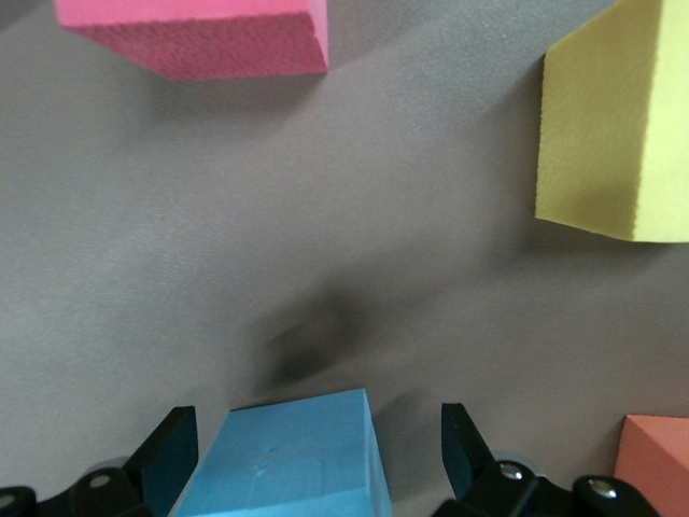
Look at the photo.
(1) So is the yellow block at (614, 161) left of the fingers, or right of them?
Solution: right
(2) So is the orange block at (654, 444) left of the fingers, or right of them?
Solution: right
(3) Are the gripper fingertips closer than 0.5 inches to the light blue block at (303, 458)?
Solution: no
(4) How far above or below the gripper's pointing line is the yellow block at (614, 161) in the wrist camera image?
Solution: 3.6 inches up
